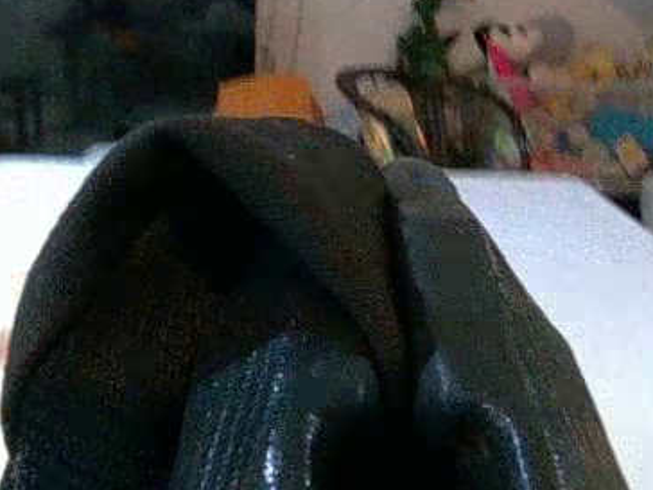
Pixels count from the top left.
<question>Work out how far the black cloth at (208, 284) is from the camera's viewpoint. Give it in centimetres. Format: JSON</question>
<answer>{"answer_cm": 7.8}</answer>
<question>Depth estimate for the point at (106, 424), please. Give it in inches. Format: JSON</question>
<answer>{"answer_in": 3.0}</answer>
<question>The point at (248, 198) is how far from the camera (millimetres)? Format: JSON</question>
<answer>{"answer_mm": 75}</answer>
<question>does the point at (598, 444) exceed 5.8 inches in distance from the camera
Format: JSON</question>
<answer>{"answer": false}</answer>
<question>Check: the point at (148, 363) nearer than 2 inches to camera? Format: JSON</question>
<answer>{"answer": false}</answer>
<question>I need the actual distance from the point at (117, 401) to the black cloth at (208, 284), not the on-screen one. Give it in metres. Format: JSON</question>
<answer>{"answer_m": 0.015}</answer>
